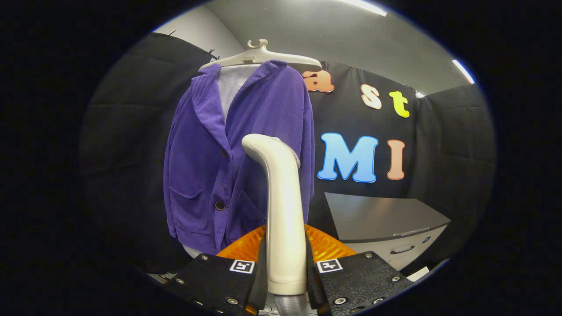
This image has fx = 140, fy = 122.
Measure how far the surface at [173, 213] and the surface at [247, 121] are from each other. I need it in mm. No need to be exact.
340mm
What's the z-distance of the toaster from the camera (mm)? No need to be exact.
I can't spot any toaster.
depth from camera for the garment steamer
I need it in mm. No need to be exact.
118mm
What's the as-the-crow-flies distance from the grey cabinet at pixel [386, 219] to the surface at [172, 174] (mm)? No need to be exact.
600mm
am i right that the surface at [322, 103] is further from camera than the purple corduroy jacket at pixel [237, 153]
Yes
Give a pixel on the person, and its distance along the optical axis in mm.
I don't see a person.
